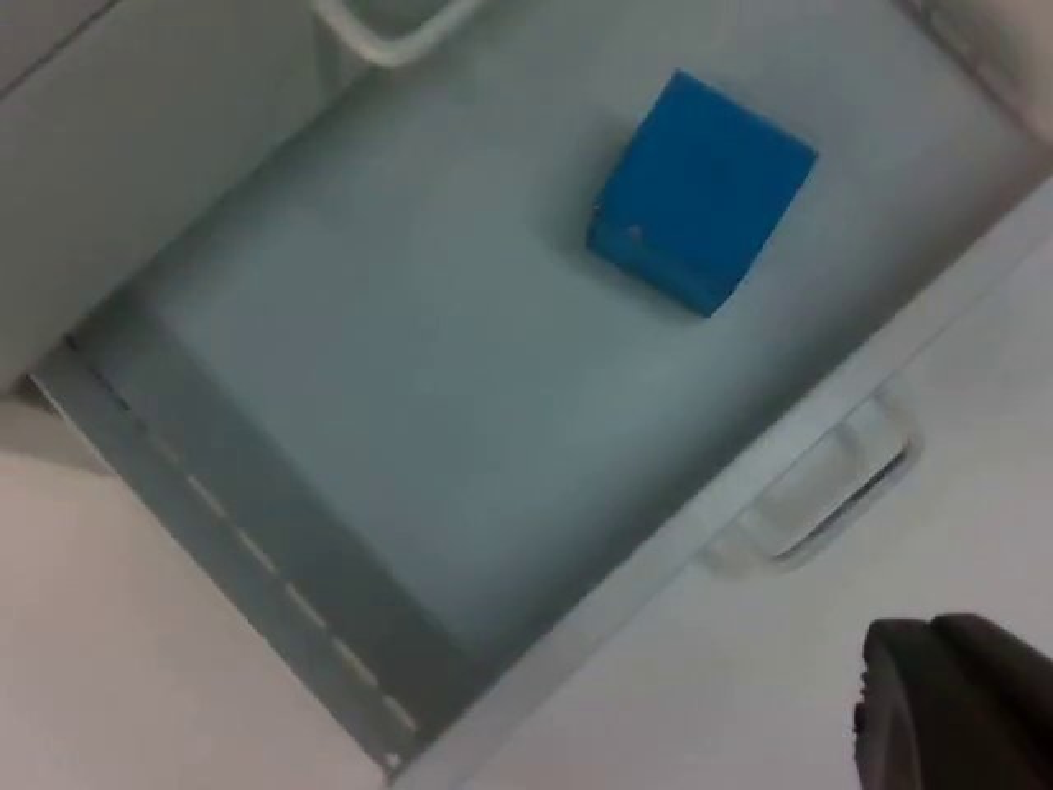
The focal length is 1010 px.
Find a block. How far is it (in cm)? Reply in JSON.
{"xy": [703, 190], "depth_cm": 30.5}
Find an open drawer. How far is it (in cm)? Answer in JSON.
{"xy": [494, 478], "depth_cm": 34.1}
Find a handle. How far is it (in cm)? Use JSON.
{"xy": [815, 494], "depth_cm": 33.9}
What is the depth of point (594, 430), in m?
0.35
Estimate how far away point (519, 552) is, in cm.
33.5
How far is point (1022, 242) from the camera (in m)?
0.30
